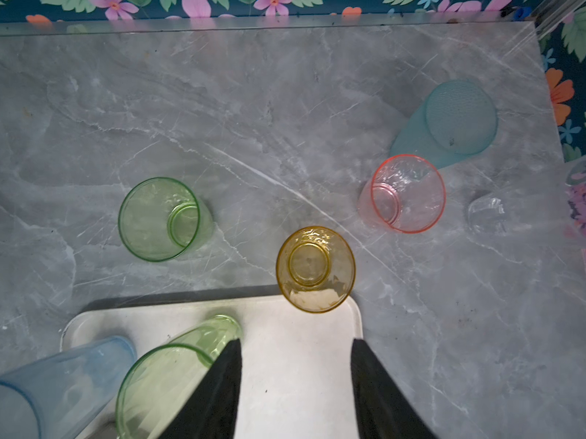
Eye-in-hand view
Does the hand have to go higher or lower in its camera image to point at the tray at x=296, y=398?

The answer is down.

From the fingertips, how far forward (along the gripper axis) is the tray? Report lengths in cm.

Roughly 12 cm ahead of the tips.

